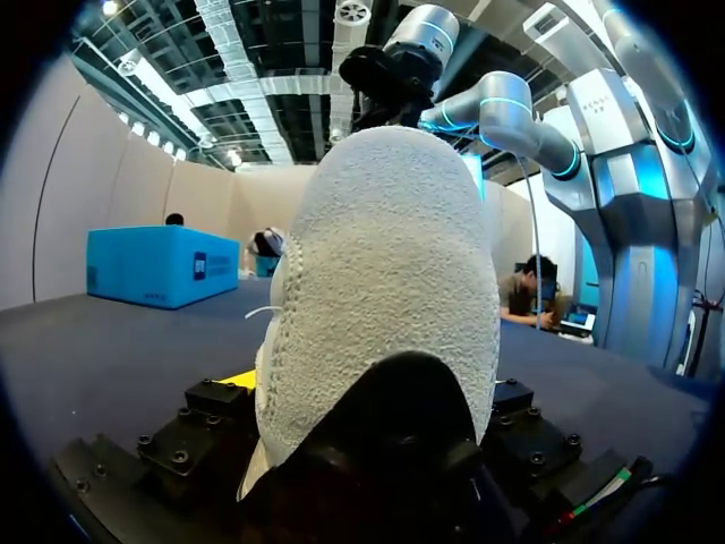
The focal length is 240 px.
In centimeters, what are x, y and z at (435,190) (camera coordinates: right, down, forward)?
(2.2, -2.6, 6.6)

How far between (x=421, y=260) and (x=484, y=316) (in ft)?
0.083

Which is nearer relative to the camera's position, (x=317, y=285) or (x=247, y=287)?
(x=317, y=285)

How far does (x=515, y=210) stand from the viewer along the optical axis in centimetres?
236.1

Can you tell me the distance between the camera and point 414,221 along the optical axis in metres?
0.064

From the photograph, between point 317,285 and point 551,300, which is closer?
point 317,285

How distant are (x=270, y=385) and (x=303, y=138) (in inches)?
252.23

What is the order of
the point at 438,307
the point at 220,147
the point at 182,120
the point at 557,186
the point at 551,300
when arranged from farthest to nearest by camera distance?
the point at 220,147 > the point at 182,120 > the point at 551,300 > the point at 557,186 > the point at 438,307

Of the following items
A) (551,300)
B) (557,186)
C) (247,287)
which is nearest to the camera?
(557,186)

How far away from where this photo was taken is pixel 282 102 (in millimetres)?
4044

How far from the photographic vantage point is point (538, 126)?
1.107 feet

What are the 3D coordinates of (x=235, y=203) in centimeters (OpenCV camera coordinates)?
(-142.0, -83.6, 235.1)

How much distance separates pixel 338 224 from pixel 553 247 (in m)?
3.525

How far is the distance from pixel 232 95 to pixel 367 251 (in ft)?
18.200

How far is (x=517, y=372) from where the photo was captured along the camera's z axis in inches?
7.43

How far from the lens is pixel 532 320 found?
1346 millimetres

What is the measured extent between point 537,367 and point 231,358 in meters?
0.309

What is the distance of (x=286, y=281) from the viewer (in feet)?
0.217

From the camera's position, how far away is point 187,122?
369.7cm

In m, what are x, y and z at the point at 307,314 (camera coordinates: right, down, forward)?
(-0.014, 0.010, 0.063)

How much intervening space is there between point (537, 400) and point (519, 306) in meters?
1.732

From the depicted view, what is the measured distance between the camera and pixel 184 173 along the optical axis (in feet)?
6.079

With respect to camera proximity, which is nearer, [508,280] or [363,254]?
[363,254]
